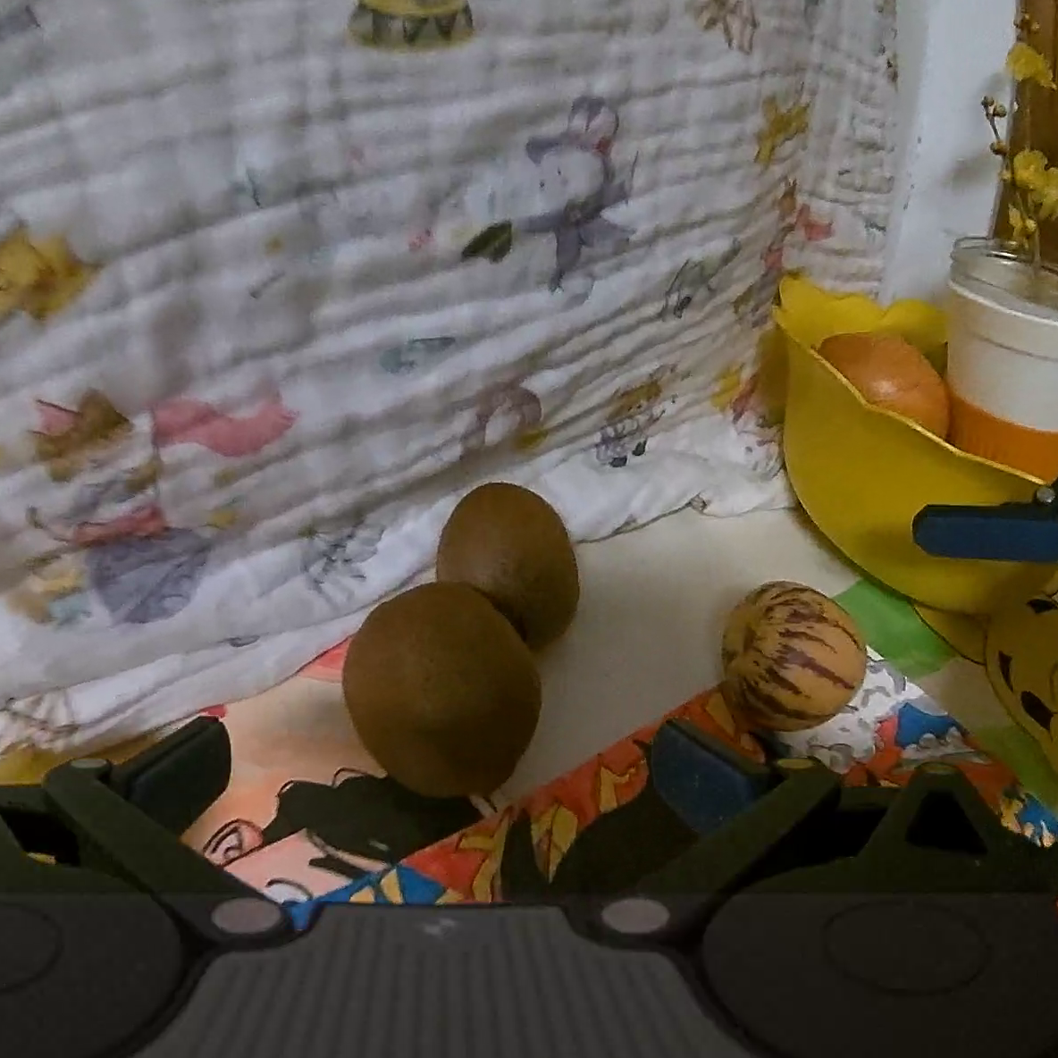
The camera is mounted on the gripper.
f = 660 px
If a laser dot intended for the striped fruit at 794,654 fell on the yellow-green kiwi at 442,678, would the dot be off to the left or right of where it should be?
left
A box must be placed so both the striped fruit at 794,654 and the yellow-green kiwi are to its left in the image. Which one should it sit just beside, the striped fruit at 794,654 or the yellow-green kiwi?
the striped fruit
